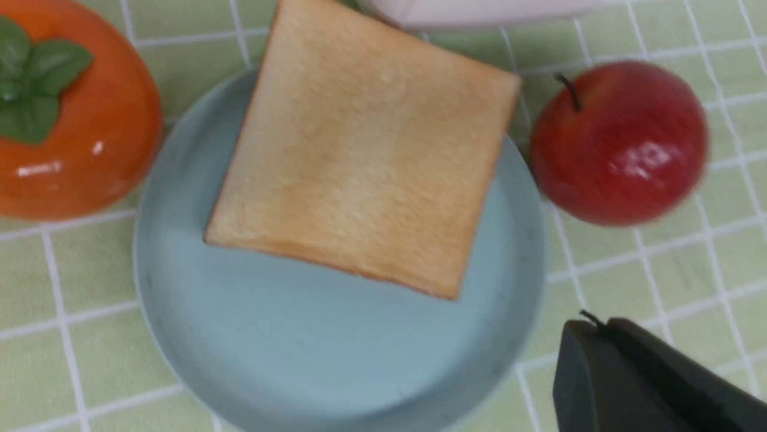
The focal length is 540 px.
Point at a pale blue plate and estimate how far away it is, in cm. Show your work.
Pixel: (310, 348)
Edge pixels: (138, 220), (532, 327)
Size in pixels = √((532 − 138)² + (327 − 220)²) = 408 px
Real size ≈ 19.3 cm
Depth = focal length × real size ÷ size in pixels = 540 × 19.3 ÷ 408 = 25.5 cm
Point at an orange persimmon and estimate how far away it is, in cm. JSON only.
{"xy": [81, 113], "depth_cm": 18.9}
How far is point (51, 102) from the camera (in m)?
0.186
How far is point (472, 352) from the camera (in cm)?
26.8
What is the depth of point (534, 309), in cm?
28.2
